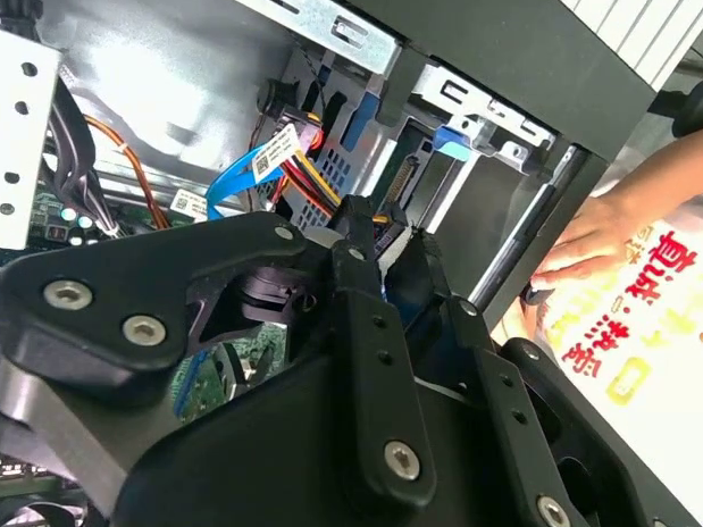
Pixel (381, 183) has a depth from the camera of twenty centimetres.
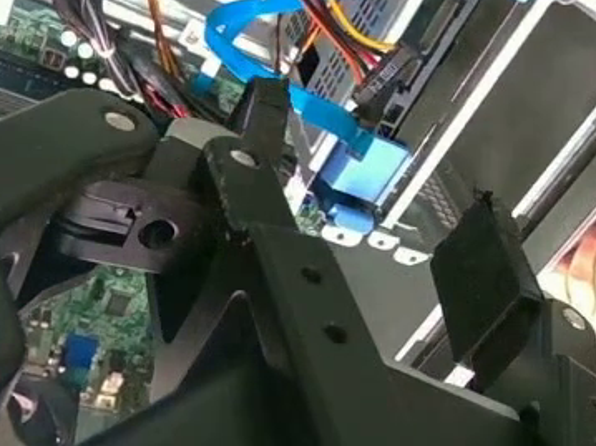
Pixel (332, 403) has a depth from the camera of seven centimetres.
